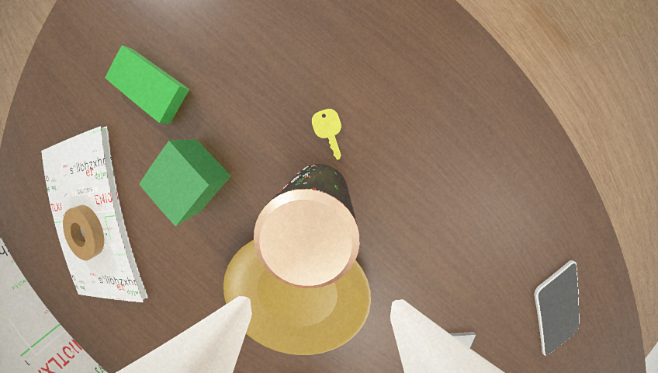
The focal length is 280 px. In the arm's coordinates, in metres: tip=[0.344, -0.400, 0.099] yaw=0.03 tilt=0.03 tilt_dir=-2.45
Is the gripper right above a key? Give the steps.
Key: pixel (327, 127)
Spot straight below the gripper: (322, 286)
Offset right in the image ~ -0.001 m
Offset up in the image ~ 0.084 m
Image right, in the arm's axes = (cos(yaw), sin(yaw)) = (cos(0.03), sin(0.03)) = (1.000, 0.030)
Image up, in the arm's axes = (-sin(yaw), cos(yaw)) = (-0.030, 1.000)
Move = offset right * image right + offset up * image up = -0.001 * (1.000, 0.030) + 0.084 * (-0.030, 1.000) = (-0.004, 0.084) m
New position = tip + move = (0.344, -0.400) + (-0.004, 0.084) = (0.340, -0.316) m
Distance to move = sqrt((-0.004)**2 + 0.084**2) = 0.084 m
Lined up (within 0.02 m)? 0.084 >= 0.02, so no
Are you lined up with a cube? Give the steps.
Cube: pixel (183, 179)
Spot straight below the gripper: (322, 286)
Offset right in the image ~ -0.119 m
Offset up in the image ~ 0.042 m
Image right, in the arm's axes = (cos(yaw), sin(yaw)) = (cos(0.03), sin(0.03)) = (1.000, 0.030)
Image up, in the arm's axes = (-sin(yaw), cos(yaw)) = (-0.030, 1.000)
Move = offset right * image right + offset up * image up = -0.119 * (1.000, 0.030) + 0.042 * (-0.030, 1.000) = (-0.120, 0.038) m
New position = tip + move = (0.344, -0.400) + (-0.120, 0.038) = (0.224, -0.362) m
Distance to move = sqrt((-0.120)**2 + 0.038**2) = 0.126 m
Lined up (within 0.02 m)? 0.126 >= 0.02, so no
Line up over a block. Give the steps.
Block: pixel (147, 85)
Spot straight below the gripper: (322, 286)
Offset right in the image ~ -0.182 m
Offset up in the image ~ 0.132 m
Image right, in the arm's axes = (cos(yaw), sin(yaw)) = (cos(0.03), sin(0.03)) = (1.000, 0.030)
Image up, in the arm's axes = (-sin(yaw), cos(yaw)) = (-0.030, 1.000)
Move = offset right * image right + offset up * image up = -0.182 * (1.000, 0.030) + 0.132 * (-0.030, 1.000) = (-0.186, 0.127) m
New position = tip + move = (0.344, -0.400) + (-0.186, 0.127) = (0.158, -0.273) m
Distance to move = sqrt((-0.186)**2 + 0.127**2) = 0.225 m
Already lined up (within 0.02 m)? 0.225 >= 0.02, so no
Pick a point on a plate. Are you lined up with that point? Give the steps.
Plate: pixel (297, 308)
Spot straight below the gripper: (322, 286)
Offset right in the image ~ -0.031 m
Offset up in the image ~ -0.104 m
Image right, in the arm's axes = (cos(yaw), sin(yaw)) = (cos(0.03), sin(0.03)) = (1.000, 0.030)
Image up, in the arm's axes = (-sin(yaw), cos(yaw)) = (-0.030, 1.000)
Move = offset right * image right + offset up * image up = -0.031 * (1.000, 0.030) + (-0.104) * (-0.030, 1.000) = (-0.028, -0.105) m
New position = tip + move = (0.344, -0.400) + (-0.028, -0.105) = (0.316, -0.505) m
Distance to move = sqrt((-0.028)**2 + (-0.105)**2) = 0.109 m
Lined up (within 0.02 m)? 0.109 >= 0.02, so no
